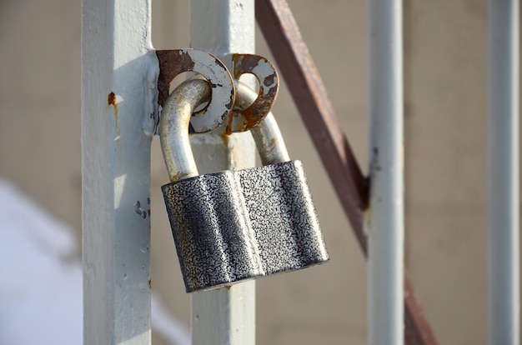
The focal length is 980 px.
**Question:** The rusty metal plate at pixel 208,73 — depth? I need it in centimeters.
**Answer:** 47.7 centimeters.

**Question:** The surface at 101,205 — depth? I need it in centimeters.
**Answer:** 47.4 centimeters.

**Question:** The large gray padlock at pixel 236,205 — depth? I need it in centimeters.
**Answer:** 45.8 centimeters.

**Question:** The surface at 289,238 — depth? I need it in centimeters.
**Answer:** 49.0 centimeters.

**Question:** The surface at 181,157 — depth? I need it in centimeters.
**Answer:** 46.5 centimeters.

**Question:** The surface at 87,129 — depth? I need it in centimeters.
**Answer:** 48.3 centimeters.

